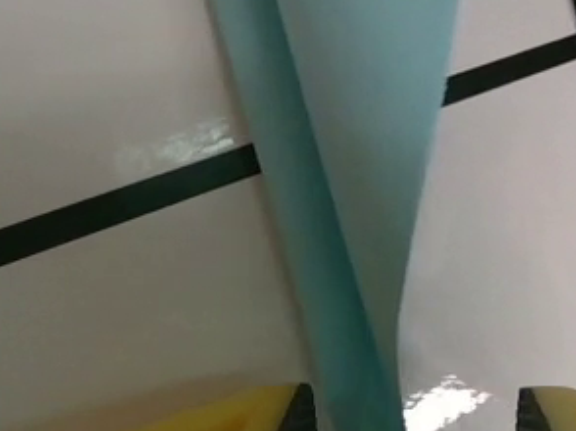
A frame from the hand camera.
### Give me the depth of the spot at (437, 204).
around 4.4 in

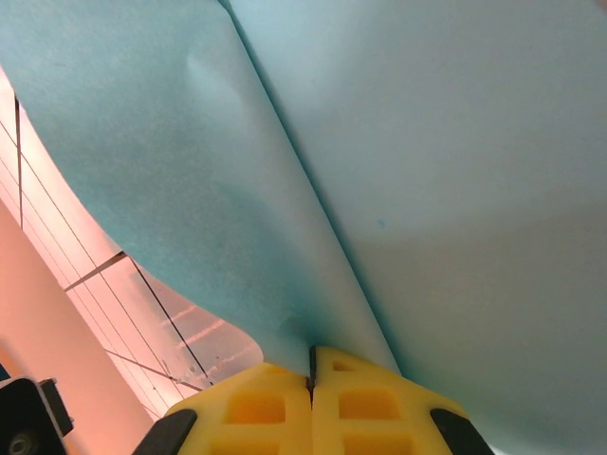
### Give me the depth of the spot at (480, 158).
around 2.1 in

